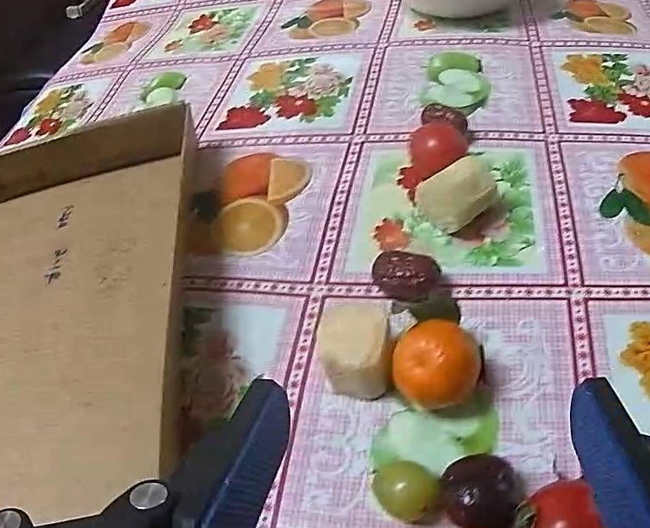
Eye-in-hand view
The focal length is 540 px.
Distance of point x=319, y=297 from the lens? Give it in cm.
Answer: Maybe 25.9 cm.
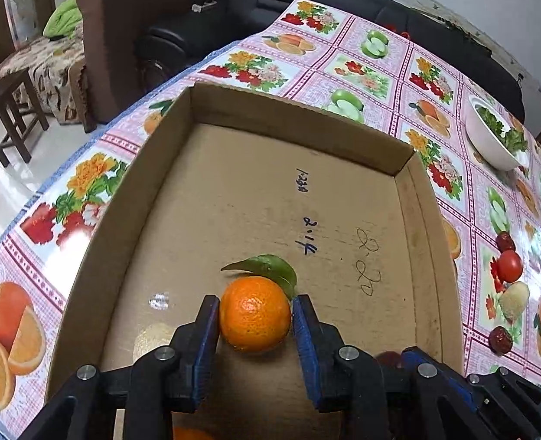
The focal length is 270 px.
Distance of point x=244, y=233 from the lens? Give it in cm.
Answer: Maybe 16.5 cm.
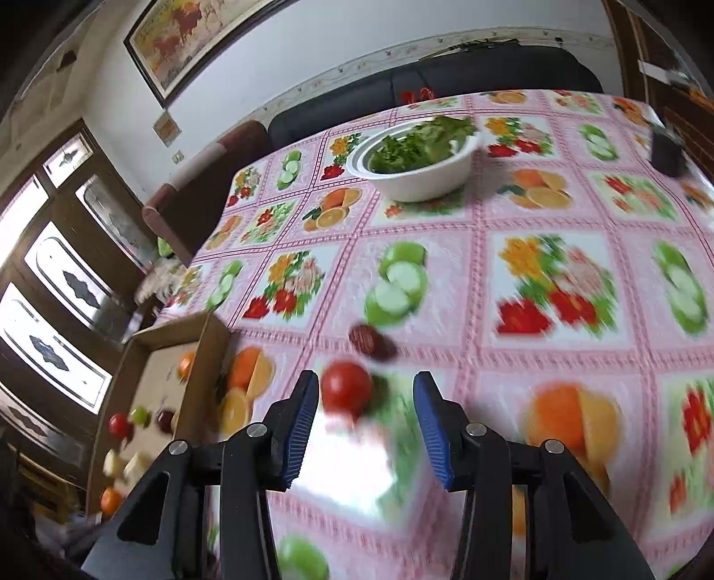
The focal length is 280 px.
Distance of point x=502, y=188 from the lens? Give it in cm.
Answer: Maybe 23.4 cm.
